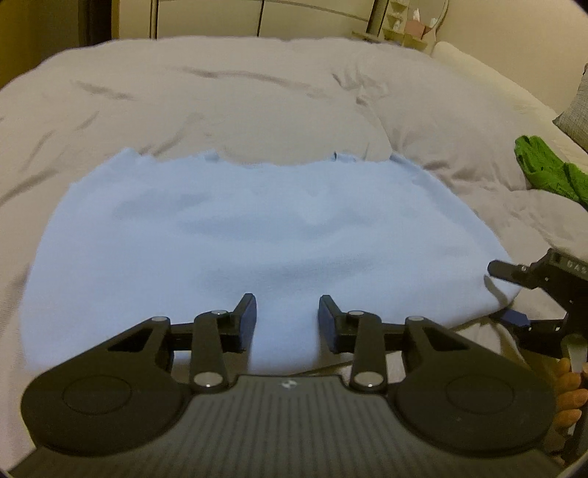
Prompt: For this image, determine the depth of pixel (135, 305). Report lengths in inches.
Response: It's roughly 5.6 inches from the lens.

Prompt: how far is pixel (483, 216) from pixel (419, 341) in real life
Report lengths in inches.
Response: Estimated: 15.2 inches.

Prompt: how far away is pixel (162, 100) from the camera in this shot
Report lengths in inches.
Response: Close to 16.0 inches.

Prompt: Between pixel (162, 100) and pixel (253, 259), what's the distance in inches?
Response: Looks like 15.6 inches.

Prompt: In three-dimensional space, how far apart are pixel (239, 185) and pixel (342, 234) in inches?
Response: Somewhere around 4.3 inches.

